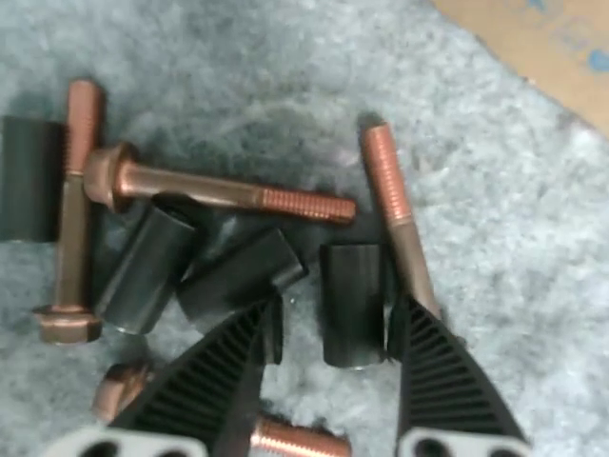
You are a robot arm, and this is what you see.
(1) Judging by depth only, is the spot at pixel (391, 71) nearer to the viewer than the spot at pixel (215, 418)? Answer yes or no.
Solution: No.
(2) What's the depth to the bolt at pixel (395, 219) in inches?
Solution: 4.9
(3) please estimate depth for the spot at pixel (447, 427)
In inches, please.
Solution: 3.1
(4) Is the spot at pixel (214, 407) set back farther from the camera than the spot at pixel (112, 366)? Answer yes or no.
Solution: No.
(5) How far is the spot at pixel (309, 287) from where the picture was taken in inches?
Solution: 5.1
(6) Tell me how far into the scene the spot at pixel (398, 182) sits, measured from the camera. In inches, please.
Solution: 4.9
